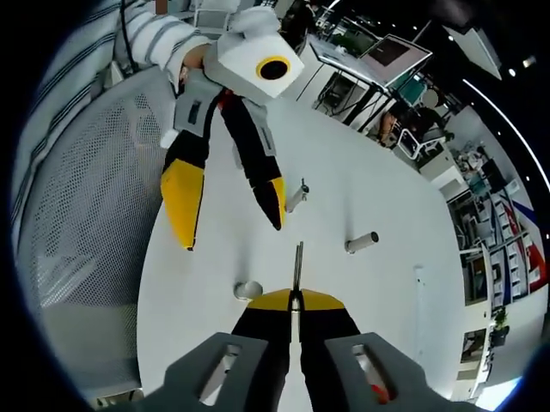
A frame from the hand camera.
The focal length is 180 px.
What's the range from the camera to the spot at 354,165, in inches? 17.5 inches, roughly.
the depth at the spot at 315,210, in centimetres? Close to 32.4 centimetres.
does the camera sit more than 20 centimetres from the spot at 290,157 Yep
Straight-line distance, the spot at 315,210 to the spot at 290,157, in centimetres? It comes to 12.2 centimetres.
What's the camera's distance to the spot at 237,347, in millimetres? Roughly 51 millimetres.
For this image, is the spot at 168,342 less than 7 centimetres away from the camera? Nope
